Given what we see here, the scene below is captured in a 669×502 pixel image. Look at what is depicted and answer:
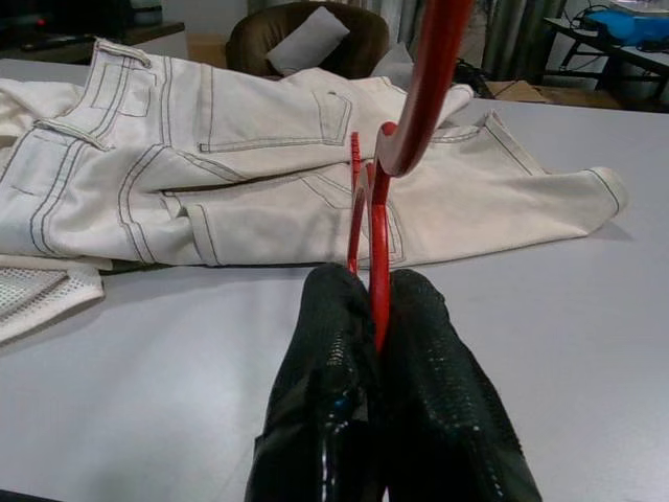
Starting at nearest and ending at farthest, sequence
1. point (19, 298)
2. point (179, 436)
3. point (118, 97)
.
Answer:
point (179, 436), point (19, 298), point (118, 97)

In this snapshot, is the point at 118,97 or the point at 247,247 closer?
the point at 247,247

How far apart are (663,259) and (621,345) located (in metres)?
0.127

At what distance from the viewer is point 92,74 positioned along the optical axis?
0.428 metres

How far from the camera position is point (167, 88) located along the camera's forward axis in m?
0.422

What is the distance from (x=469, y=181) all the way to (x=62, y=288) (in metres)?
0.342

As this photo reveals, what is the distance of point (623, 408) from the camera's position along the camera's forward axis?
0.706 ft

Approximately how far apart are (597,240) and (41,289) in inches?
15.97

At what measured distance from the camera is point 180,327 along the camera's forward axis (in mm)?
244

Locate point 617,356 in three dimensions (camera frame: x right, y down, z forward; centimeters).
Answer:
(16.5, 6.2, 24.5)

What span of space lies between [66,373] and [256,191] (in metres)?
0.193

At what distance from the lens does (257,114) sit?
0.412 meters

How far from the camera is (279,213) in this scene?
283 mm

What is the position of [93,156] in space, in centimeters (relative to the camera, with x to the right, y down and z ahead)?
(-16.9, -6.5, 29.7)

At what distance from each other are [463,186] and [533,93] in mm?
1120

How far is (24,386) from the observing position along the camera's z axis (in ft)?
0.684

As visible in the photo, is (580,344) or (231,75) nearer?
(580,344)

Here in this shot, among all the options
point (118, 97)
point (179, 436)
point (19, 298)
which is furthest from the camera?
point (118, 97)

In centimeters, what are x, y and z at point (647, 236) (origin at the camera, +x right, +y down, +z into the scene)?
(26.8, -1.0, 35.8)

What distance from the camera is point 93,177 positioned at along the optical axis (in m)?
0.291

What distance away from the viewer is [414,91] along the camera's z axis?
0.198 feet

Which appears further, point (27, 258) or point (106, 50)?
point (106, 50)

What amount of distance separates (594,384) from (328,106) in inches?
13.49
